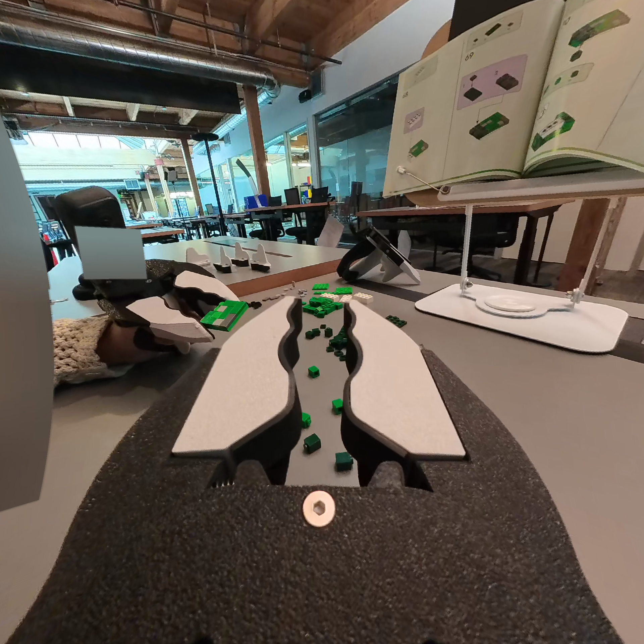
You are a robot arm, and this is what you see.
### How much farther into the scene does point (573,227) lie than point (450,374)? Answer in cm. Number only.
277.2

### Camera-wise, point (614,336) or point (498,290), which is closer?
point (614,336)

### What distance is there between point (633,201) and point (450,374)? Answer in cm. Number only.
383.5

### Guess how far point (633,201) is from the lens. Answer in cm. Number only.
246.0

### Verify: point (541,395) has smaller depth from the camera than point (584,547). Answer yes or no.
no

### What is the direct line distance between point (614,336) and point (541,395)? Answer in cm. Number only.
16.0

